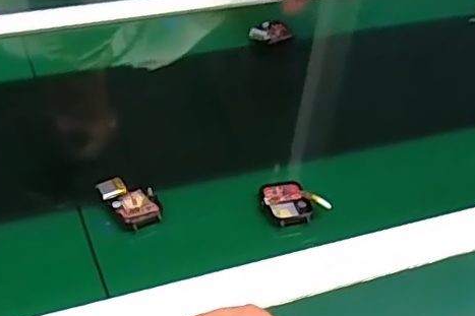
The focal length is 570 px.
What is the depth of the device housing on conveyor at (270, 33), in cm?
67.7
